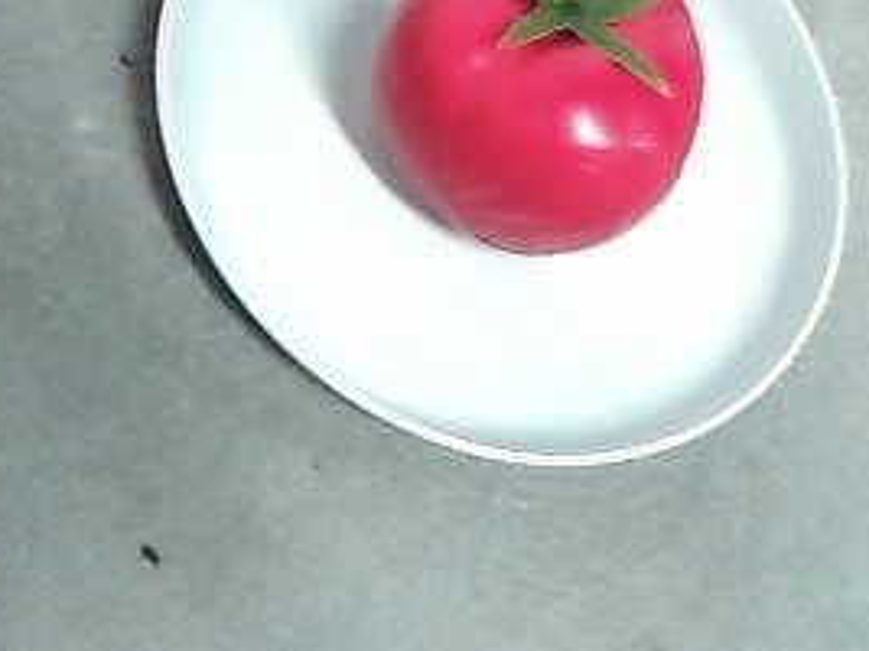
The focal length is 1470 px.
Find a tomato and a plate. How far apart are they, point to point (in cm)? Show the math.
Tomato: pixel (538, 69), depth ~ 33.2 cm
Plate: pixel (603, 353), depth ~ 38.6 cm
Offset across the image ~ 6.6 cm
Depth offset = 38.6 - 33.2 = 5.4 cm
Straight-line distance = sqrt(offset across the image**2 + depth offset**2) = sqrt(6.6**2 + 5.4**2) = 8.5 cm
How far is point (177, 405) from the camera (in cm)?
34.3
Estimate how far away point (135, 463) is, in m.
0.336
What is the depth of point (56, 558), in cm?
32.3
